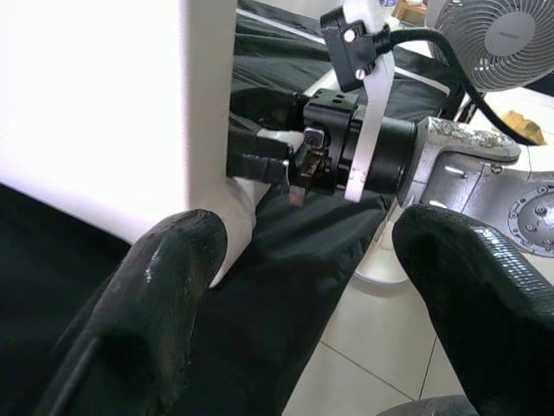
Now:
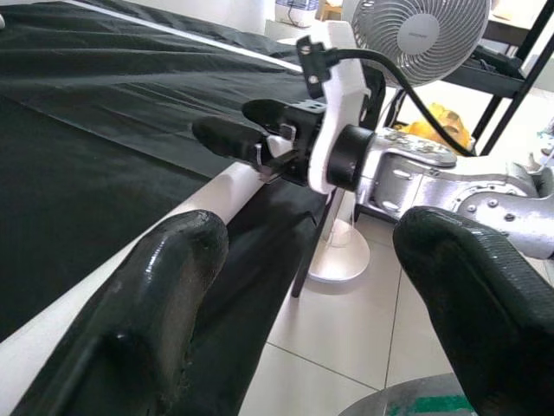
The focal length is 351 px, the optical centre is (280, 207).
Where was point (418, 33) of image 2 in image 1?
[509, 33]
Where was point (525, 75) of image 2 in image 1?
out of view
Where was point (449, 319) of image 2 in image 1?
on the gripper
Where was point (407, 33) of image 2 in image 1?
[497, 32]
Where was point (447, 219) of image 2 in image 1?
on the gripper
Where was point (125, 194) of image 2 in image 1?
hidden
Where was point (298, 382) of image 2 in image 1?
[333, 377]
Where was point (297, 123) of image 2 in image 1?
moved
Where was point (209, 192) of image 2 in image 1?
hidden
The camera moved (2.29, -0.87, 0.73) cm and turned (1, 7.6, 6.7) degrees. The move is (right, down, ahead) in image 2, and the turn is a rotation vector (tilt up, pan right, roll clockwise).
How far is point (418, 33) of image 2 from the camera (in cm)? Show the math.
In image 1: (509, 33)
Lens distortion: small
With the camera's turn undone = (509, 33) rotated by (-1, -7.6, -6.7) degrees = (427, 31)
Shift in x = 427 - 418 = 9 px, too small to triangulate
Estimated depth: about 70.2 cm
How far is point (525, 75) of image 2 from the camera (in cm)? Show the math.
In image 1: out of view, so can't triangulate
Estimated depth: about 89.6 cm
